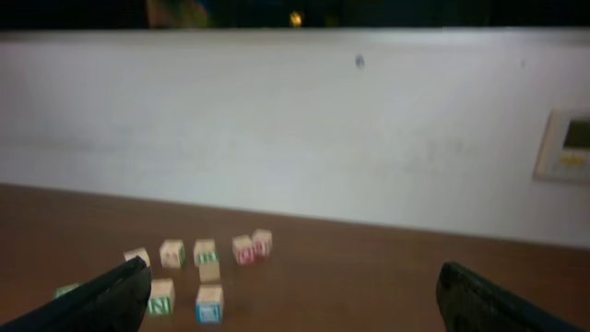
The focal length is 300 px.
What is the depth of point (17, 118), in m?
0.761
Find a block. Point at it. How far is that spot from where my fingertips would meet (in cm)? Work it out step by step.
Where the fingertips would meet: pixel (291, 274), depth ~ 9.5 cm
Block: pixel (209, 296), depth ~ 38.7 cm
Forward = object depth - fingertip depth = 38.7 - 9.5 = 29.2 cm
Right of the fingertips ~ -10.7 cm
Down from the fingertips ~ 13.6 cm
Straight-line distance = sqrt(forward**2 + right**2 + down**2) = sqrt(29.2**2 + (-10.7)**2 + 13.6**2) = 33.9 cm
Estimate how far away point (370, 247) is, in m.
0.564
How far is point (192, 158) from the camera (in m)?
0.697
